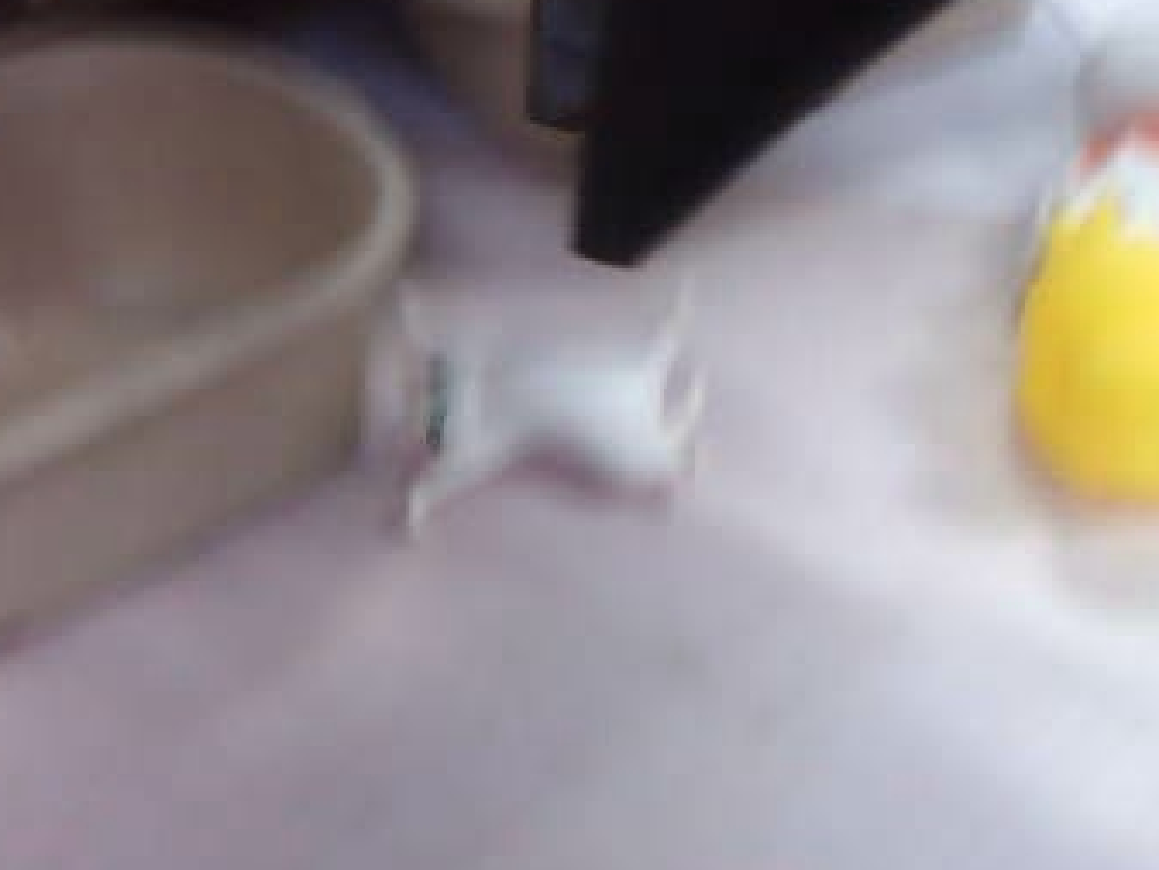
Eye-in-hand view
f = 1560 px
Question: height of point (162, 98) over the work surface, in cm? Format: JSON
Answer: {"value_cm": 3.6}

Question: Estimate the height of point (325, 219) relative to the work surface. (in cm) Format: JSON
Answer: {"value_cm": 2.1}

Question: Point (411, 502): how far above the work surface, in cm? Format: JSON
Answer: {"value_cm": 0.0}

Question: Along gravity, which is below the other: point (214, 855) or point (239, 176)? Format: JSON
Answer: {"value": "point (214, 855)"}

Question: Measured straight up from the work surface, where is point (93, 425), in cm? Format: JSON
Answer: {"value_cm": 4.3}

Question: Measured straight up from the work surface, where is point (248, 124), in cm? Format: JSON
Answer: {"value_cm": 3.4}

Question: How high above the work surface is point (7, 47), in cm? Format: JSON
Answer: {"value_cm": 4.4}

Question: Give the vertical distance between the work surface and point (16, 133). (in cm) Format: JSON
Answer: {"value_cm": 3.0}

